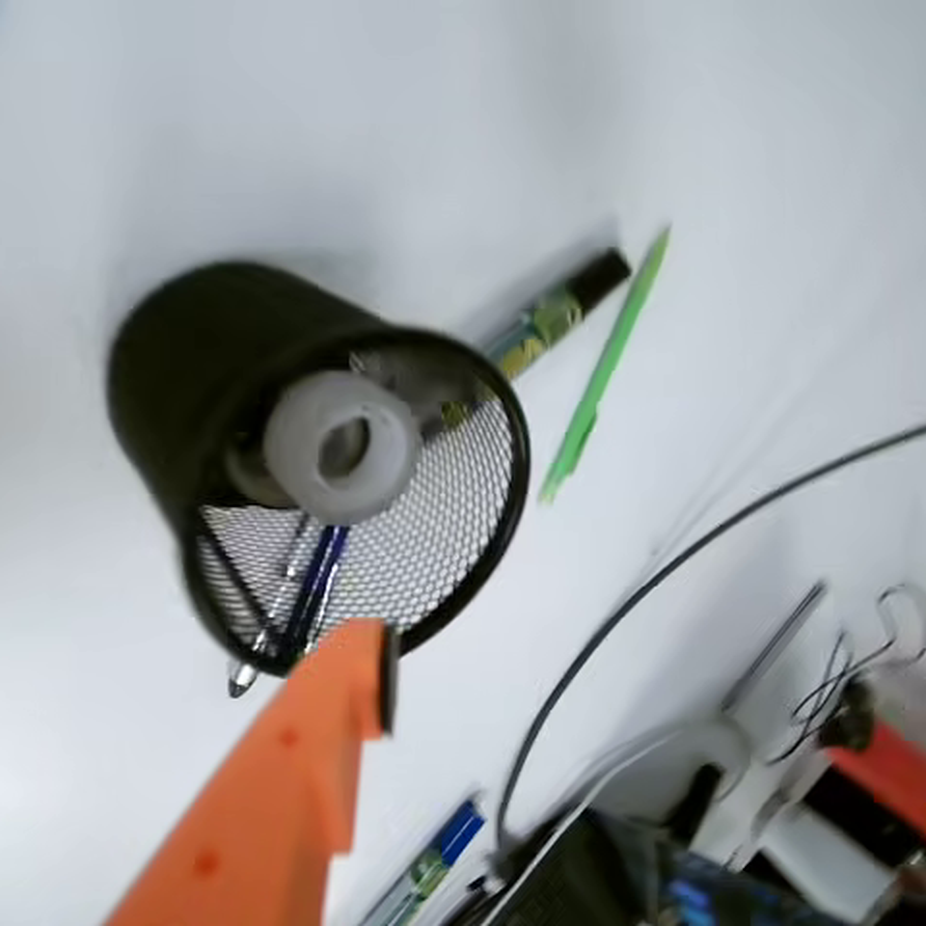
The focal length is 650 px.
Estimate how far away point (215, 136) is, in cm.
19.5
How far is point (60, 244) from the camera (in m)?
0.185
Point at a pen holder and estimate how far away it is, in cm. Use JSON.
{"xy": [213, 348], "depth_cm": 15.3}
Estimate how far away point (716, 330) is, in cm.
37.7
